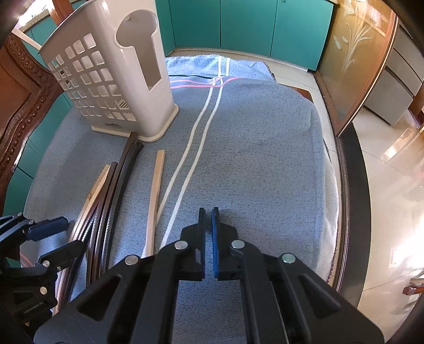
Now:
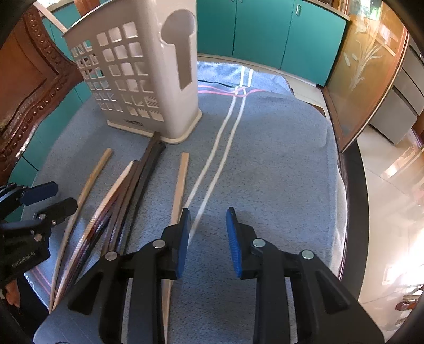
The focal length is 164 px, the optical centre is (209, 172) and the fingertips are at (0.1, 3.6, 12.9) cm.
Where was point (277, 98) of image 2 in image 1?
[254, 84]
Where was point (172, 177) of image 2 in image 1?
[149, 175]
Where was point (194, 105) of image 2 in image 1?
[168, 101]
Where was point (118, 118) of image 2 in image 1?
[99, 122]
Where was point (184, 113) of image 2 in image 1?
[157, 111]
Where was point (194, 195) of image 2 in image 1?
[170, 191]
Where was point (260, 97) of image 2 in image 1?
[236, 85]
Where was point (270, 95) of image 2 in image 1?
[247, 82]
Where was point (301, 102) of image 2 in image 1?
[280, 86]
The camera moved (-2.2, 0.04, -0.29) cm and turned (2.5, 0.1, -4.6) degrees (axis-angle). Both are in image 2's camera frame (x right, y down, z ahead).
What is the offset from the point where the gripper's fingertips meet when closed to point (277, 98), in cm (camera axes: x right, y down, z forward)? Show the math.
Match in image 1: (254, 84)
Lens distortion: too large to triangulate
Depth by eye: about 18.0 cm
Right of the camera: about 8.7 cm
Down from the camera: about -9.5 cm
From the fingertips = (right, down, depth) - fingertips = (8.7, -9.5, 18.0) - (0.1, 3.6, 12.9) = (8.6, -13.1, 5.1) cm
Between the fingers? no
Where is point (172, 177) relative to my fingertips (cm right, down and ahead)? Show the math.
Match in image 1: (149, 175)
Lens distortion: too large to triangulate
Depth by eye: about 14.5 cm
Right of the camera = (x - centre x) * depth / focal length = (172 - 209) * 14.5 / 164 = -3.3 cm
Down from the camera = (y - centre y) * depth / focal length = (177 - 172) * 14.5 / 164 = 0.4 cm
From the fingertips = (right, down, depth) - fingertips = (-3.3, 0.4, 14.5) - (0.1, 3.6, 12.9) = (-3.4, -3.2, 1.6) cm
Between the fingers? no
